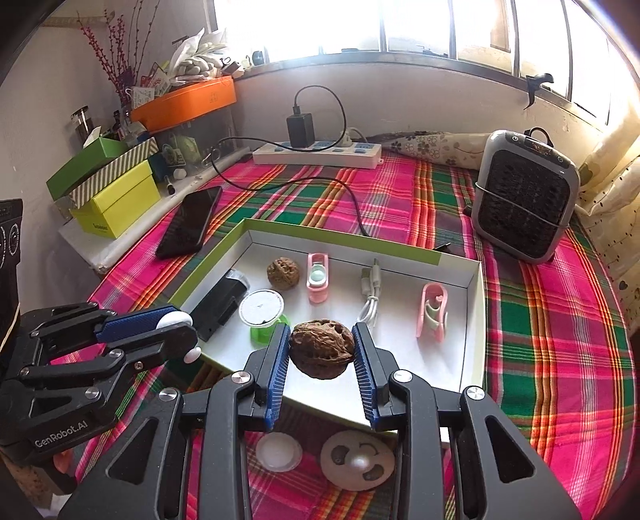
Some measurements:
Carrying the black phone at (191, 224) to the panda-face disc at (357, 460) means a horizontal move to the right in the frame.
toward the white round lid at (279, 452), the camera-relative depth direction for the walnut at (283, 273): closer
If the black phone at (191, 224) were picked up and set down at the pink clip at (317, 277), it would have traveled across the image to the right.
